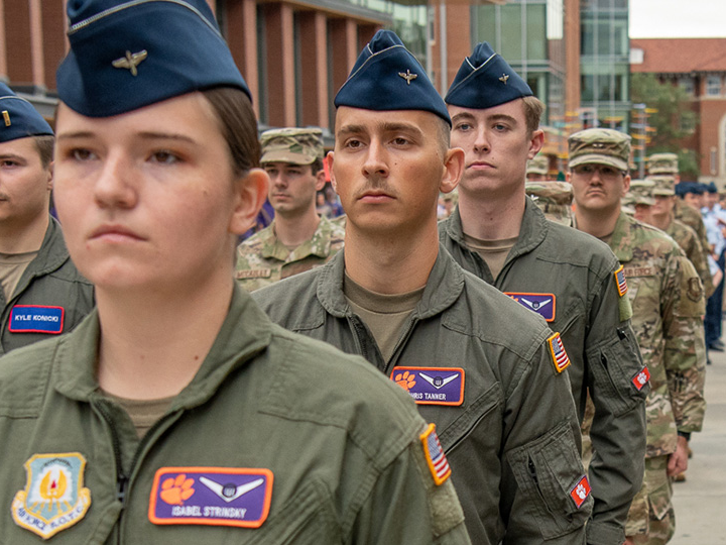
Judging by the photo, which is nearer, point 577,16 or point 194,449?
point 194,449

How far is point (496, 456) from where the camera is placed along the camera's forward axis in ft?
10.4

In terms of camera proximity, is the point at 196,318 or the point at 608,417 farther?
the point at 608,417

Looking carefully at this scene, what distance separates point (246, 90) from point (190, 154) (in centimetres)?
18

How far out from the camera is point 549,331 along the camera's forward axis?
3.29 m

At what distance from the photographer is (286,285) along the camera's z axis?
3.52m

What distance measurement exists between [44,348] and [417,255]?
1359 millimetres

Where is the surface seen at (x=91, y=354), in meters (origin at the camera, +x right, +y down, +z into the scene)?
(-0.44, 0.14, 2.06)

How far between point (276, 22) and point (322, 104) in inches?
112

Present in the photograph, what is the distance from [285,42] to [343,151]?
97.3 feet

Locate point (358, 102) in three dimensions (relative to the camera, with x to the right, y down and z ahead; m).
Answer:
(-0.01, -0.48, 3.34)

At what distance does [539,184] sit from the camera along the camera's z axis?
7628 mm

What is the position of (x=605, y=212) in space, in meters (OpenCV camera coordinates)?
(1.40, -0.35, 6.62)

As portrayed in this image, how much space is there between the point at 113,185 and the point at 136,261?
124 mm

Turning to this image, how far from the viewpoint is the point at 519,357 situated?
3.17m

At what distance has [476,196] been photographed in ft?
15.6

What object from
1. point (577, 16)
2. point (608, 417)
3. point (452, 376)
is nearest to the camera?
point (452, 376)

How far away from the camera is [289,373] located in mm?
1935

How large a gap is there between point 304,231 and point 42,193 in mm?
1454

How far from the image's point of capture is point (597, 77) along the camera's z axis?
5529 cm

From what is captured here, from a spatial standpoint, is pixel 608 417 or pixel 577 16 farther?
pixel 577 16

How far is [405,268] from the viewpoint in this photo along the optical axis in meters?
3.32

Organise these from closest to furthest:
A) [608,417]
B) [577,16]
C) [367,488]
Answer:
1. [367,488]
2. [608,417]
3. [577,16]
